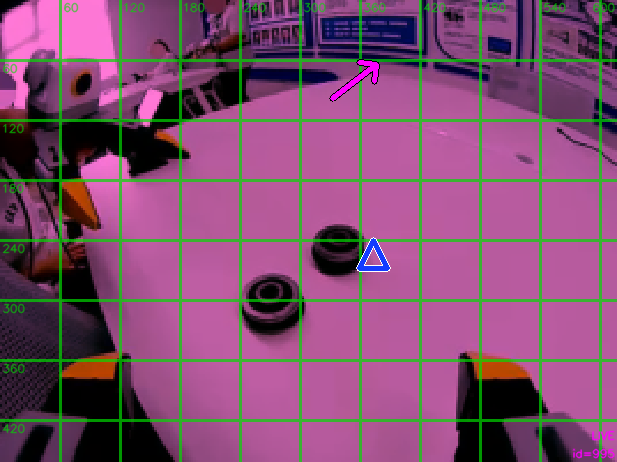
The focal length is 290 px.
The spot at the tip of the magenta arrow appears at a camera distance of 2238 millimeters.
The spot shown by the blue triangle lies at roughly 249 millimeters from the camera.
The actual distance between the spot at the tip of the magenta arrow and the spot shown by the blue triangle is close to 2548 millimeters.
